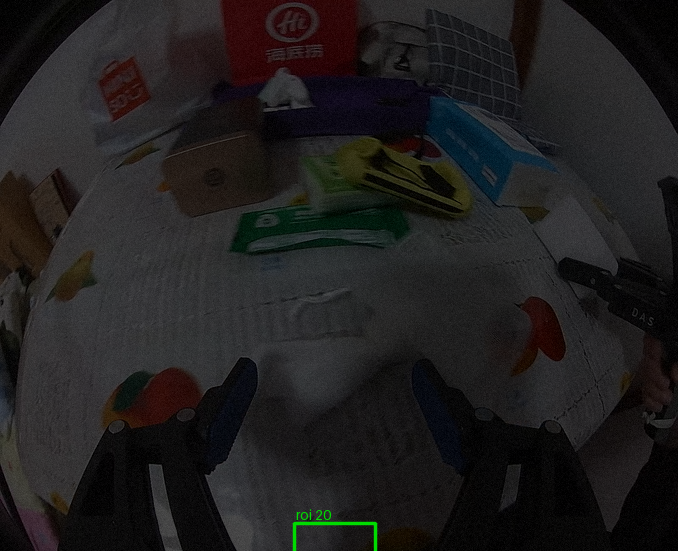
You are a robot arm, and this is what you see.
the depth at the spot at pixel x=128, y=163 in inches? 10.4 inches
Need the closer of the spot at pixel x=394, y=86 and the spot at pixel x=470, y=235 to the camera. the spot at pixel x=470, y=235
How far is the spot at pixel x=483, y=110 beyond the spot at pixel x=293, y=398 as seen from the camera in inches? 4.1 inches
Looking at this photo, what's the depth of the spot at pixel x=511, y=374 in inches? 5.0 inches
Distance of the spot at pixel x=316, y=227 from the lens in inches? 6.9 inches
